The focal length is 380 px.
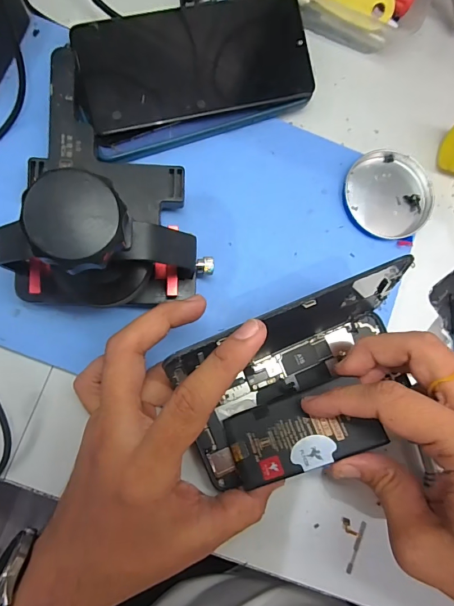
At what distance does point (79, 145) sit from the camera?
23.6cm

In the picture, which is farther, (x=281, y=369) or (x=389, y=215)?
(x=389, y=215)

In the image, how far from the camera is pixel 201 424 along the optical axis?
0.564 feet

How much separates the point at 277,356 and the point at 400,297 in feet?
0.347

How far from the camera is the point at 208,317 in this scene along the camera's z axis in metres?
0.256

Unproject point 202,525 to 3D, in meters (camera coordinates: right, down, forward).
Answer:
(-0.013, 0.121, 0.201)

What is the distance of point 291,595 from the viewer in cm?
31.8

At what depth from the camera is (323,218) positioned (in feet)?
0.921

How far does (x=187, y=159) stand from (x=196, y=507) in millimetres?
223

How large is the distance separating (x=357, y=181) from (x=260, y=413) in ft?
0.598

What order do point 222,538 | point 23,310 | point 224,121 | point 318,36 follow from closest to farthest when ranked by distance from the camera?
point 222,538 < point 23,310 < point 224,121 < point 318,36

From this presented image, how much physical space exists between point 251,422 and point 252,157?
0.185 metres

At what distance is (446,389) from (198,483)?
158mm

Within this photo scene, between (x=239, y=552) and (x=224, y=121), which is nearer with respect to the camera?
(x=239, y=552)

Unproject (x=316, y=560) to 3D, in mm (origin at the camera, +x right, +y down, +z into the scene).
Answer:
(59, 171, 248)

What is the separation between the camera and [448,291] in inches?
11.45

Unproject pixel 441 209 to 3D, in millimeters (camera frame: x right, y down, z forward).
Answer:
(164, -71, 303)

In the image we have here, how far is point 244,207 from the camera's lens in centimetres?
27.3

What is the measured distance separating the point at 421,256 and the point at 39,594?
321 millimetres

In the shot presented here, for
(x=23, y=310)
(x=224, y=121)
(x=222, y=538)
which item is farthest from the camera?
(x=224, y=121)

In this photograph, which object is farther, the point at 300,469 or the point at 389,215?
the point at 389,215

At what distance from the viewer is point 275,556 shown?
0.799 ft

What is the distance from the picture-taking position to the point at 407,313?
281 millimetres
